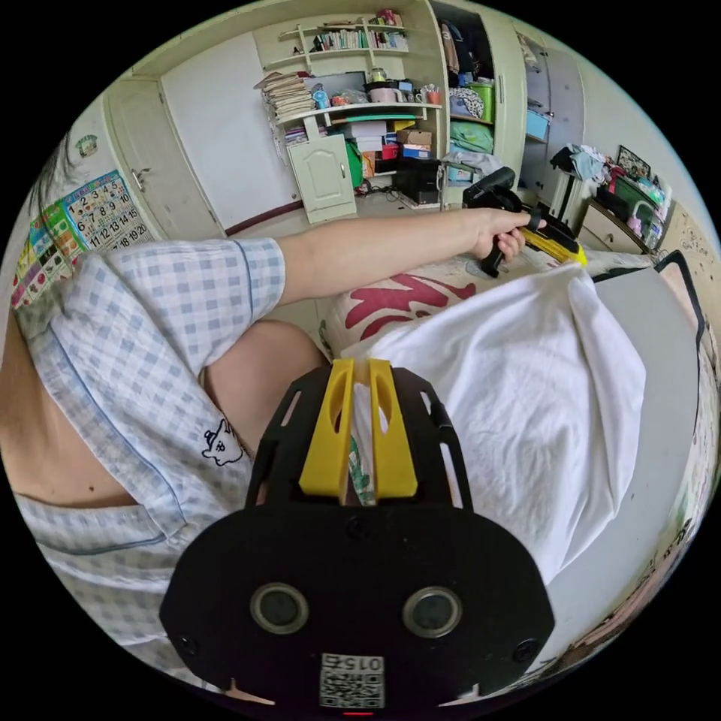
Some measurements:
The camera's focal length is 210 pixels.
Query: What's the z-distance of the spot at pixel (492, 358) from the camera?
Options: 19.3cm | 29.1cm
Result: 19.3cm
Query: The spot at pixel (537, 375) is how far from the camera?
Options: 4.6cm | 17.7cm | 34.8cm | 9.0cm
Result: 17.7cm
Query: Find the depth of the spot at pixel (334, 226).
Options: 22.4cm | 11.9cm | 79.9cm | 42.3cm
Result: 22.4cm
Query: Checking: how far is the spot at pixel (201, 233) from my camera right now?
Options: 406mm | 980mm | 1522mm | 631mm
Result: 1522mm
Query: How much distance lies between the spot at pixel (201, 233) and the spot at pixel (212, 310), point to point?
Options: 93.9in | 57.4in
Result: 93.9in
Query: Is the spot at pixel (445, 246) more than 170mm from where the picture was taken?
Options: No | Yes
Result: Yes
